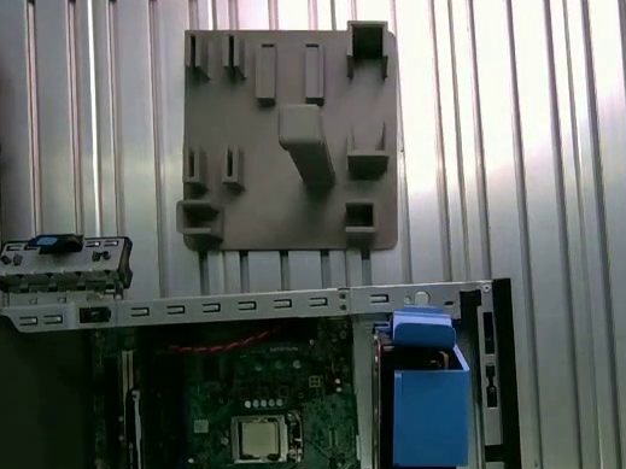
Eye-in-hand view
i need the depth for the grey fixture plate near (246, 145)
Approximately 460 mm
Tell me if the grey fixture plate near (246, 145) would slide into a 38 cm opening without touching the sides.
Yes
